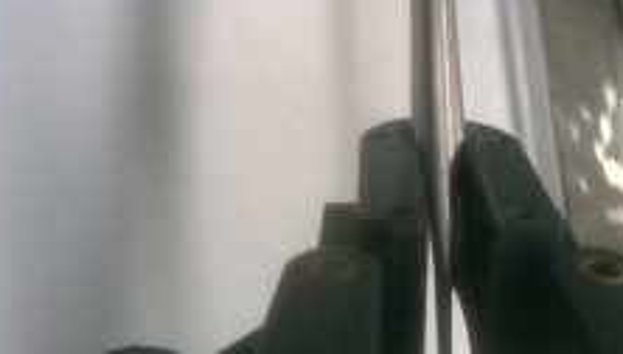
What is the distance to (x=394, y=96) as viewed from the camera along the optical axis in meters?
0.184

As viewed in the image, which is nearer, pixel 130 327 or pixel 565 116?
pixel 130 327

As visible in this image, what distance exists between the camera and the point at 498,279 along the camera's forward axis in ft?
0.242

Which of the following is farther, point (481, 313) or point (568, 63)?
point (568, 63)

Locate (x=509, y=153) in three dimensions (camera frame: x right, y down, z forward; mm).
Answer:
(30, -4, 89)

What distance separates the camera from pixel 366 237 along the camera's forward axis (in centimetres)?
7.7

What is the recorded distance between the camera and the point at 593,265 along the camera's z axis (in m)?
0.068

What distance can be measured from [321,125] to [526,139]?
0.325 ft

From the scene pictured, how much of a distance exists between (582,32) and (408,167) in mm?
167

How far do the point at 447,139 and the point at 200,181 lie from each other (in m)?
0.069

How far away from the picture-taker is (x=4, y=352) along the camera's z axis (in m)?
0.118

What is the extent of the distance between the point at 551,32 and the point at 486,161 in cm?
16.8

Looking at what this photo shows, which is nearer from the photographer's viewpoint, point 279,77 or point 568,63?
point 279,77

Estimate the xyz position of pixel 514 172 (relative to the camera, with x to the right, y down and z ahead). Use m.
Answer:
(0.029, -0.001, 0.083)

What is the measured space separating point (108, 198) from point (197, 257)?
2.4 cm

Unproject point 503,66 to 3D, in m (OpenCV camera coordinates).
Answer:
(0.072, -0.042, 0.221)

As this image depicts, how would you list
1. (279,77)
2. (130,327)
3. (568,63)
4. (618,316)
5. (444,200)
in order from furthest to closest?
(568,63) → (279,77) → (130,327) → (444,200) → (618,316)

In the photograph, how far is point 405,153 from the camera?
92 millimetres

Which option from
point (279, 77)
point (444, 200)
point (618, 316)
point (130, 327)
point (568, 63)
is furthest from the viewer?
point (568, 63)

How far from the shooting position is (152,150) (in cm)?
13.7

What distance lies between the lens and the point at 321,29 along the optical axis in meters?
0.168

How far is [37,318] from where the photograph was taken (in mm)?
122

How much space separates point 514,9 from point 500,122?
0.047m
